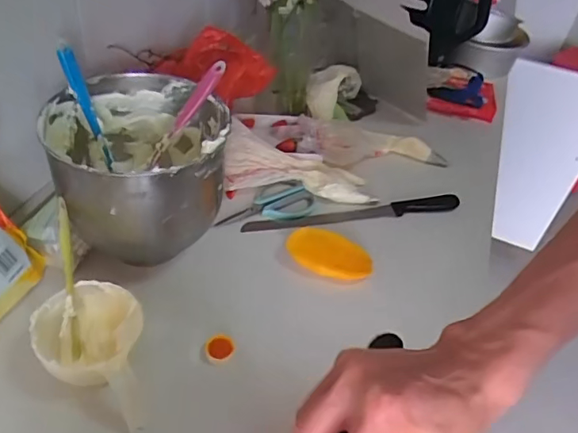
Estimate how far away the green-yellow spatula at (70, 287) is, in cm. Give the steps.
Opposite edges: (61, 197), (79, 357)
Real size across the view ≈ 18.6 cm
Size in pixels = √((79 - 61)² + (357 - 197)²) = 161 px
Focal length ≈ 520 px
Depth = focal length × real size / size in pixels = 520 × 18.6 / 161 = 60.1 cm
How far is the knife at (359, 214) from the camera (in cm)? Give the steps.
Opposite edges: (241, 231), (460, 200)
Real size across the view ≈ 36.2 cm
Size in pixels = √((460 - 241)² + (231 - 200)²) = 221 px
Depth = focal length × real size / size in pixels = 520 × 36.2 / 221 = 85.2 cm
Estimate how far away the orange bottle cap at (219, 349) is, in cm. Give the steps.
Opposite edges: (204, 348), (235, 348)
Real size across the view ≈ 3.7 cm
Size in pixels = 235 - 204 = 31 px
Depth = focal length × real size / size in pixels = 520 × 3.7 / 31 = 62.1 cm
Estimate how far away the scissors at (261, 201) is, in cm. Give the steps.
Opposite edges: (215, 223), (311, 211)
Real size across the view ≈ 15.8 cm
Size in pixels = √((311 - 215)² + (223 - 211)²) = 97 px
Depth = focal length × real size / size in pixels = 520 × 15.8 / 97 = 84.7 cm
